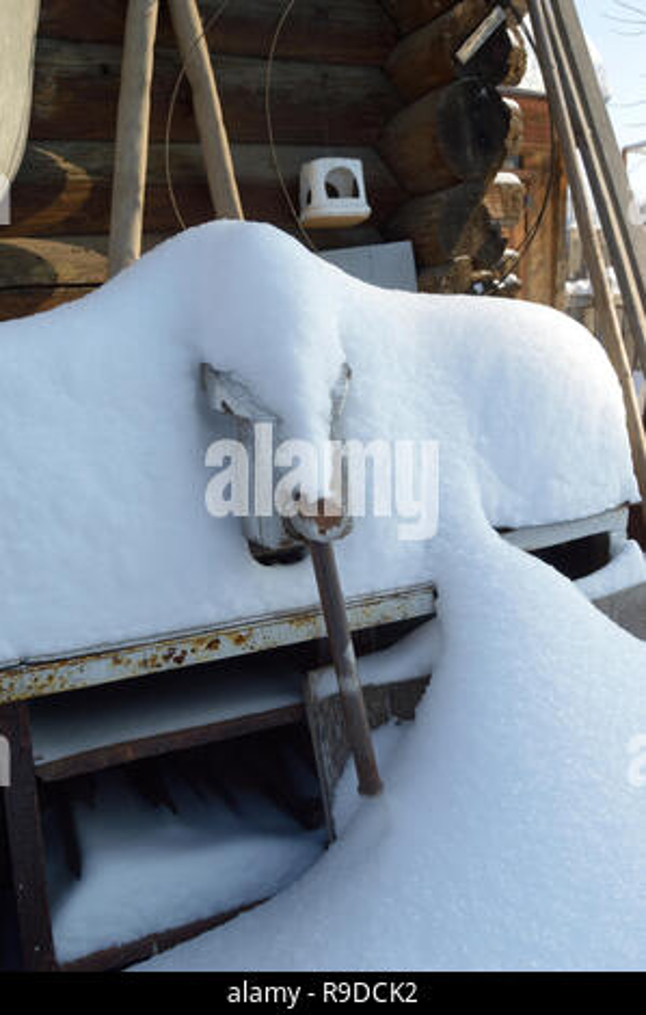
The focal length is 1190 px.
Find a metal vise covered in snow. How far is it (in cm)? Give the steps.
Pixel: (268, 478)
Endpoints: (227, 372), (307, 540)
Apparent span = √((307 - 227)² + (540 - 372)²) = 186 px
Actual span ≈ 25.0 cm
Distance = focal length × actual span / apparent span = 1190 × 25.0 / 186 = 159.9 cm
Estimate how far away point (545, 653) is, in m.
1.65
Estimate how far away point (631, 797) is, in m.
1.51
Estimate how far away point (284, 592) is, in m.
1.68
